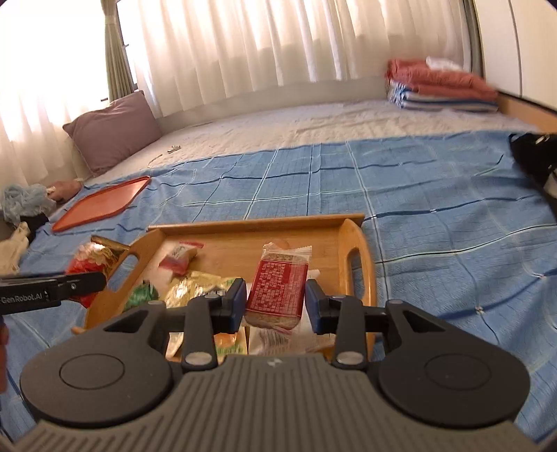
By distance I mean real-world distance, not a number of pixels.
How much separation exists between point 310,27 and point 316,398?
63.63 inches

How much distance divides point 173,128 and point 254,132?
0.903 metres

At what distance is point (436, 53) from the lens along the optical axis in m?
1.118

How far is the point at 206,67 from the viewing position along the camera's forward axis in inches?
54.93

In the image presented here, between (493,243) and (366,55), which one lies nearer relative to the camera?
(493,243)

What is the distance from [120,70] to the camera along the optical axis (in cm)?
133.1

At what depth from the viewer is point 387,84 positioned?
1.308 meters

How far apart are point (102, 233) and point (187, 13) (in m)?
1.501

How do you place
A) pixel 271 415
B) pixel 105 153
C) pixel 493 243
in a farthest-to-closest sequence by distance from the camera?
pixel 105 153 > pixel 493 243 > pixel 271 415

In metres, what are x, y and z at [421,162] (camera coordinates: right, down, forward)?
(0.335, -0.138, 0.522)

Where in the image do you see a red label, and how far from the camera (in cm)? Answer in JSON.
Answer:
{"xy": [279, 289], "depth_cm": 13.7}

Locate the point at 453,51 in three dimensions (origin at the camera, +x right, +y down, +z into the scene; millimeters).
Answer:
(1102, -1066, 1069)

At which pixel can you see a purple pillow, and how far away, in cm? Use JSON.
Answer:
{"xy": [111, 129], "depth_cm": 122.6}

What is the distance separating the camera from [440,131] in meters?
0.717

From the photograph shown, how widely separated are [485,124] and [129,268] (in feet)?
4.035

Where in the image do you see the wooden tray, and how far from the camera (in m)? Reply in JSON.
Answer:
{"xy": [254, 223], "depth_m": 0.404}

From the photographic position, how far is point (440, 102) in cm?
94.5

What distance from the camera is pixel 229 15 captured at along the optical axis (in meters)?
1.179

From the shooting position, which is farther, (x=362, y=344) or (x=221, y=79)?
(x=221, y=79)

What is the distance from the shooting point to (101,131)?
1.161m
